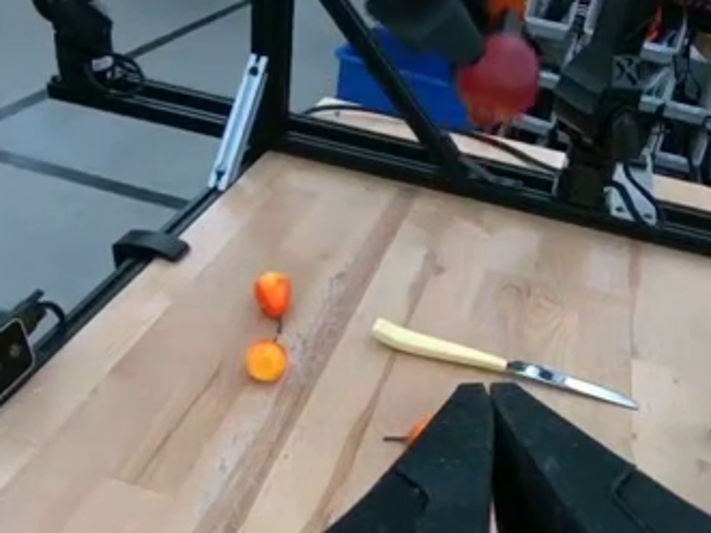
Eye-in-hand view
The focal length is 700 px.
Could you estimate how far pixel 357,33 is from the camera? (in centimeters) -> 71.5 cm or so.
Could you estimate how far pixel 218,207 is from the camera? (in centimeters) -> 70.3 cm or so.
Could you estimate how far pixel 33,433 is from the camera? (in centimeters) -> 45.7 cm or so.
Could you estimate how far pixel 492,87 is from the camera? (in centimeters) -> 43.4 cm or so.
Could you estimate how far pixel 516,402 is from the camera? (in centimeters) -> 9.4 cm or so.
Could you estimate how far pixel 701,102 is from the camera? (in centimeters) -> 214.7 cm or so.
